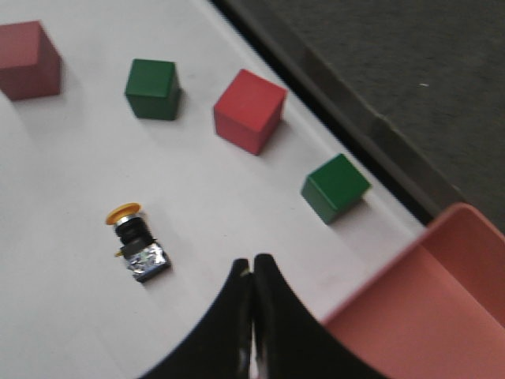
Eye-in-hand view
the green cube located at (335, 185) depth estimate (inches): 15.5
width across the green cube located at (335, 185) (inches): 2.5
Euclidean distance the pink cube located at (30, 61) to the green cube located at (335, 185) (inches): 14.0
